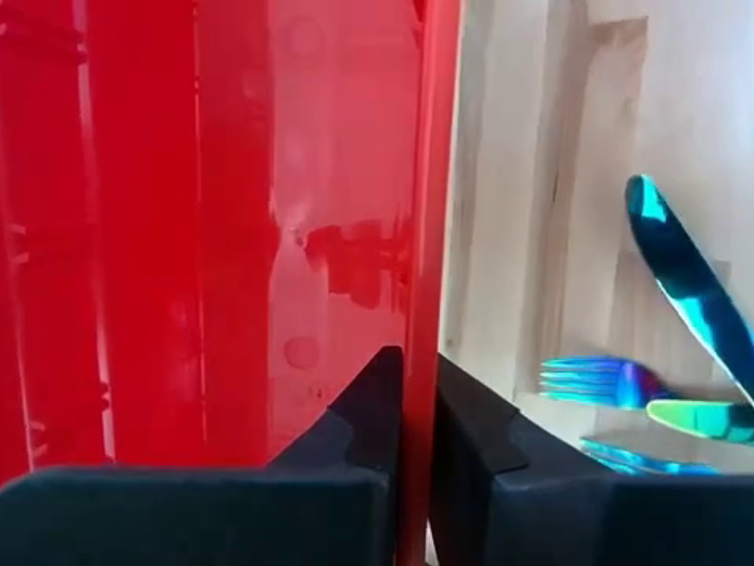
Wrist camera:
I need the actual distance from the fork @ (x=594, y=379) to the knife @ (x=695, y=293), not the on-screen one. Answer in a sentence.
The knife @ (x=695, y=293) lies at a distance from the fork @ (x=594, y=379) of about 6.2 cm.

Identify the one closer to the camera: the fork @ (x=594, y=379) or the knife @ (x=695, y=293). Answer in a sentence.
Between the fork @ (x=594, y=379) and the knife @ (x=695, y=293), the lens is nearest to the knife.

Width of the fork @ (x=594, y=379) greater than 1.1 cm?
Yes.

